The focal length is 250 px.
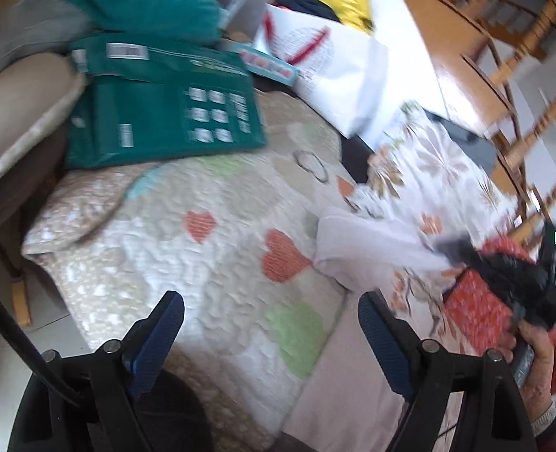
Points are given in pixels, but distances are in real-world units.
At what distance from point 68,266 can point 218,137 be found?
0.269m

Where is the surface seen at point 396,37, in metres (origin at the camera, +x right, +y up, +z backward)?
(0.435, 0.677, -0.637)

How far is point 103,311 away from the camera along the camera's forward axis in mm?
180

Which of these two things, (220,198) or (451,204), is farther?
(451,204)

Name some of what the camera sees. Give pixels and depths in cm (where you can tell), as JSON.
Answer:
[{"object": "floral pillow", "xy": [438, 172], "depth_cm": 57.0}, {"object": "pale pink sweater", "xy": [340, 392], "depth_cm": 26.8}, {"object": "pink sleeve", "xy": [369, 250]}, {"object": "white bag", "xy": [336, 70], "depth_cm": 56.5}, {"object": "green packet", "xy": [161, 115], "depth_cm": 27.9}, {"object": "quilted bedspread", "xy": [210, 262], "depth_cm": 27.6}]

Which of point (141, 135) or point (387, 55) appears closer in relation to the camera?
point (141, 135)

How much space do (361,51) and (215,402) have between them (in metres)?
0.771

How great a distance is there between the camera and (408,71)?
65.7 cm

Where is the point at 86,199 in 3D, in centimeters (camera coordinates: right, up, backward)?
(-20.1, 2.7, -20.5)

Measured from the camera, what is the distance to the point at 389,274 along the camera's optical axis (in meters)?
0.538

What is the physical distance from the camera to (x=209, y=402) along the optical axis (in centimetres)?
18.4

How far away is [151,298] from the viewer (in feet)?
0.697

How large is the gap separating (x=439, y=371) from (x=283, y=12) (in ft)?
2.239

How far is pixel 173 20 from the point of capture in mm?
284

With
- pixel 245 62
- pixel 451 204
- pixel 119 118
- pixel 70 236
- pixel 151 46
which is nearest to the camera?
pixel 70 236

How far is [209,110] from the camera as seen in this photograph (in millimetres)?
339

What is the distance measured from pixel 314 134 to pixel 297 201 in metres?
0.339

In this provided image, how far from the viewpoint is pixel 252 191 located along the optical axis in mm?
391
